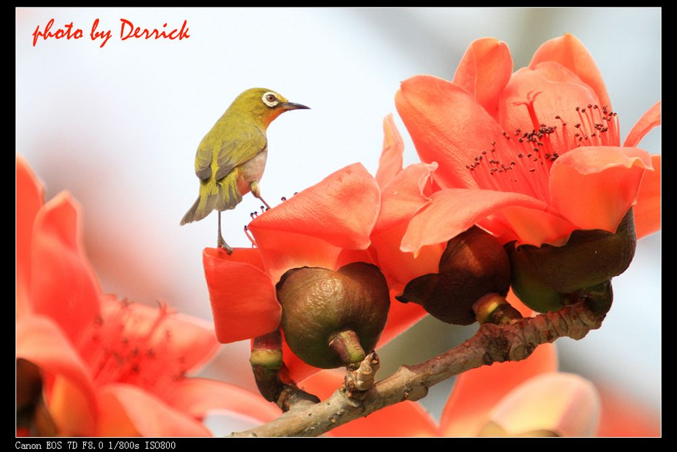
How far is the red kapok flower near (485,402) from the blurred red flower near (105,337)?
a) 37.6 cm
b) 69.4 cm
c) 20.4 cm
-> c) 20.4 cm
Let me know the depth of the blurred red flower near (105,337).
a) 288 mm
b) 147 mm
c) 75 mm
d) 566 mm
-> d) 566 mm
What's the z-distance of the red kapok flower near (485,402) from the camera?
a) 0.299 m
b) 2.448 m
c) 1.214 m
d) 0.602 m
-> d) 0.602 m
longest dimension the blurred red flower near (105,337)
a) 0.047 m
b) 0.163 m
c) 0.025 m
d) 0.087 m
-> b) 0.163 m
